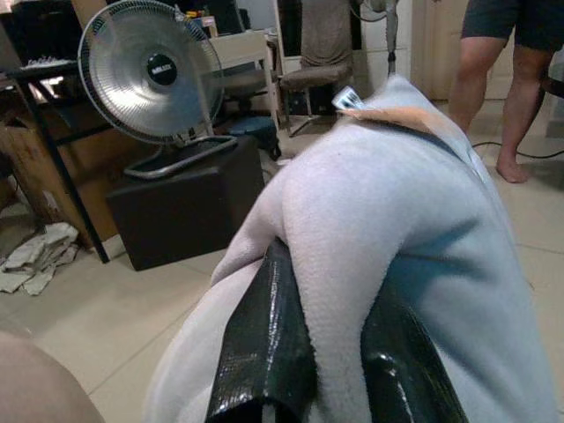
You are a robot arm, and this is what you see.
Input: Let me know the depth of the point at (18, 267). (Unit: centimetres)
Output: approx. 119.5 centimetres
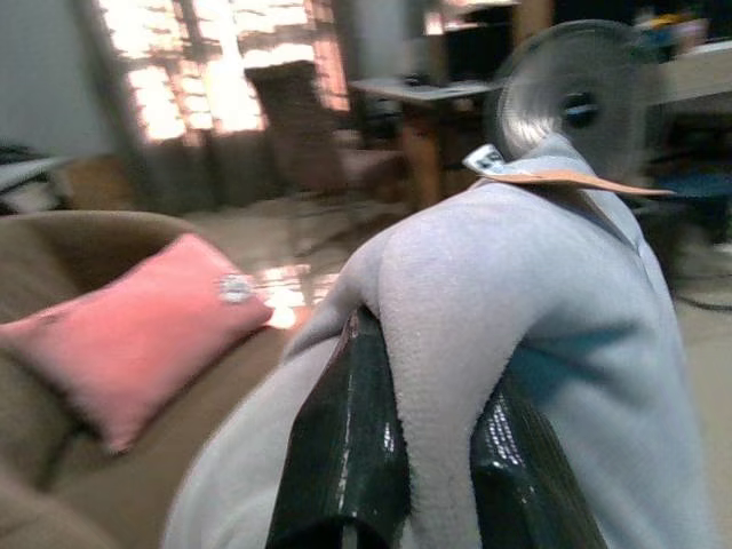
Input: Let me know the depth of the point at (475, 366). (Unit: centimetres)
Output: approx. 6.4 centimetres
